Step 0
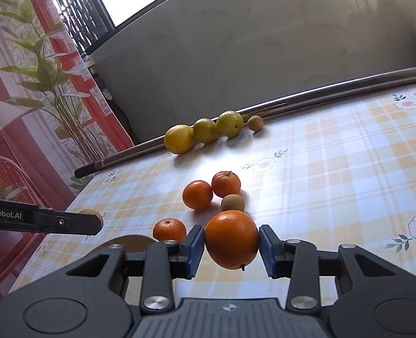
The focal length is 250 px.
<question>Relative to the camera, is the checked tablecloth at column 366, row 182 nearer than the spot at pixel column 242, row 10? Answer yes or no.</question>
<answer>yes</answer>
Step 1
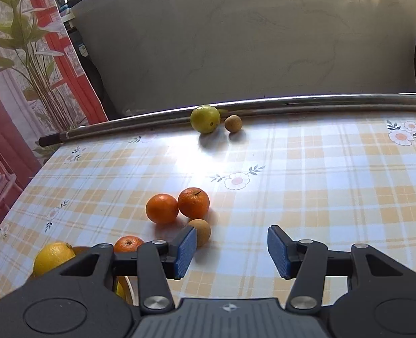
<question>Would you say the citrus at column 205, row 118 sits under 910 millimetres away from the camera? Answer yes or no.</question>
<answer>yes</answer>
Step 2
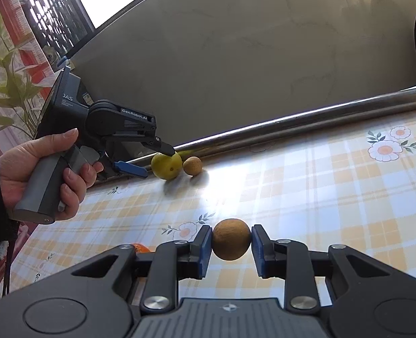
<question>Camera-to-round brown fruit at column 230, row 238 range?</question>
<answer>about 121 millimetres</answer>
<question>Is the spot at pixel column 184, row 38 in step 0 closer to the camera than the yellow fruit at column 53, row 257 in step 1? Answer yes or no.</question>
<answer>no</answer>
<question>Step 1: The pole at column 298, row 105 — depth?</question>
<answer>about 369 millimetres</answer>
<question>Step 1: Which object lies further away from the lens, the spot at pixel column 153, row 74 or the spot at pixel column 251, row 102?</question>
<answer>the spot at pixel column 153, row 74</answer>
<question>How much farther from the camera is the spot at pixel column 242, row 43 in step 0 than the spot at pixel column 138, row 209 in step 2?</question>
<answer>903 millimetres</answer>
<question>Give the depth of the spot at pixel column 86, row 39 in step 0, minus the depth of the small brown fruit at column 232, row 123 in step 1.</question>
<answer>1302 millimetres</answer>
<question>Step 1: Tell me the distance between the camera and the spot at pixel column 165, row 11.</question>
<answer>about 1204 millimetres</answer>
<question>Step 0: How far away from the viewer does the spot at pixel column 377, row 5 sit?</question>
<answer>about 870 millimetres</answer>
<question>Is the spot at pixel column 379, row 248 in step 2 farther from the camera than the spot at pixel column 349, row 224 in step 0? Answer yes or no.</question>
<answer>no</answer>
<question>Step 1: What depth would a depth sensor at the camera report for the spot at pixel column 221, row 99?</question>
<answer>about 1521 millimetres</answer>
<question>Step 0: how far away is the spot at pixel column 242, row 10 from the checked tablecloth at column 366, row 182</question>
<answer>about 1277 millimetres</answer>
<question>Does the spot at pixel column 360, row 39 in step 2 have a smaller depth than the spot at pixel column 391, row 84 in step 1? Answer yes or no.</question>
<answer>yes</answer>
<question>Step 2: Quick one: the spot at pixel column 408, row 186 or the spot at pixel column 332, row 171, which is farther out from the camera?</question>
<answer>the spot at pixel column 332, row 171</answer>
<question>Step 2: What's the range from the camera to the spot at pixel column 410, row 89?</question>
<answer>about 236 millimetres</answer>
